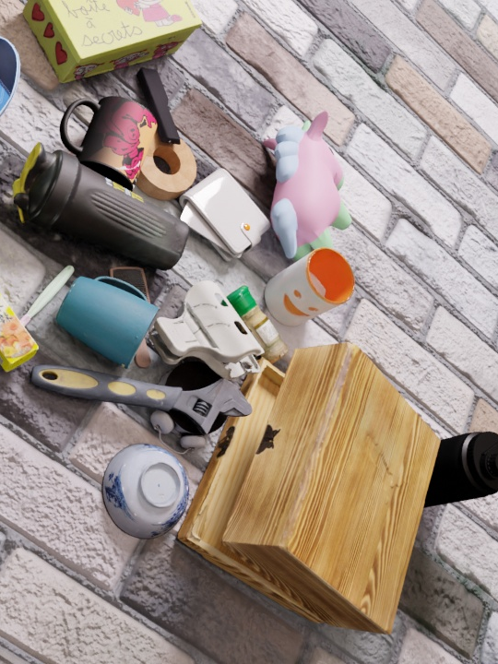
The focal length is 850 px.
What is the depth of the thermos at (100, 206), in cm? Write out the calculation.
Opposite edges: (16, 180), (187, 240)
Actual span across the view ≈ 22.7 cm
Span in the image = sqrt((187 - 16)^2 + (240 - 180)^2) = 181 px
Distance = focal length * actual span / span in the image = 850 * 22.7 / 181 = 106.6 cm
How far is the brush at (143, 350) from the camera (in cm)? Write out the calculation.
Opposite edges: (120, 265), (149, 367)
Actual span across the view ≈ 13.4 cm
Span in the image = sqrt((149 - 120)^2 + (367 - 265)^2) = 106 px
Distance = focal length * actual span / span in the image = 850 * 13.4 / 106 = 107.5 cm
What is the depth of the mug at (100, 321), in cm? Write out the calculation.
Opposite edges: (64, 297), (144, 340)
Actual span across the view ≈ 11.0 cm
Span in the image = sqrt((144 - 64)^2 + (340 - 297)^2) = 91 px
Distance = focal length * actual span / span in the image = 850 * 11.0 / 91 = 102.7 cm
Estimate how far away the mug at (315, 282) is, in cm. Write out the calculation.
Opposite edges: (265, 309), (350, 266)
Actual span across the view ≈ 13.3 cm
Span in the image = sqrt((350 - 265)^2 + (309 - 266)^2) = 95 px
Distance = focal length * actual span / span in the image = 850 * 13.3 / 95 = 119.0 cm
